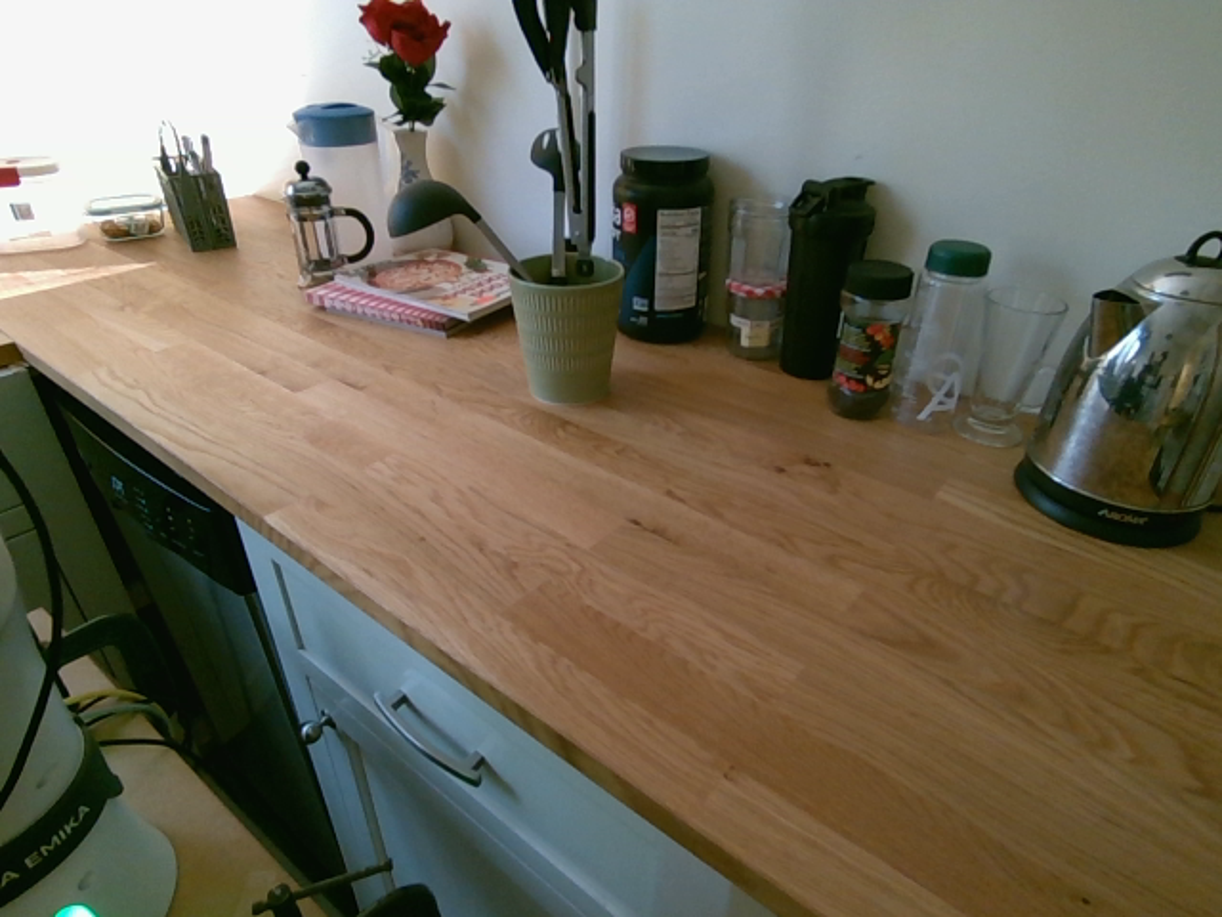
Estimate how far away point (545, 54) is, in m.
0.702
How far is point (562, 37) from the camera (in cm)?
69.7
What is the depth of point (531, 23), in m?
0.684
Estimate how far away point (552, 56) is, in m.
0.702
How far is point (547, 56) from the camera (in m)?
0.704
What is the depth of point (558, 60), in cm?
70.4
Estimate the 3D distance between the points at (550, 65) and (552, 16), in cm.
4.3
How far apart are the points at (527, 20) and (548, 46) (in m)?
0.028
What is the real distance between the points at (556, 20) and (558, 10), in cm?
0.8
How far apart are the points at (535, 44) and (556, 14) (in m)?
0.035
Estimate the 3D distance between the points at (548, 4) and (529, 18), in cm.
2.2
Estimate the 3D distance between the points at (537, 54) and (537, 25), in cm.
2.5
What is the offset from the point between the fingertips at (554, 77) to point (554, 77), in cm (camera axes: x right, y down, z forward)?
0.1, 0.6, -1.2
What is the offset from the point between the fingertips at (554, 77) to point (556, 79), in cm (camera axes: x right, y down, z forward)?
0.3, 0.7, -1.1
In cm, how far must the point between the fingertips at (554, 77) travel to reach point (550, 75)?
1.3
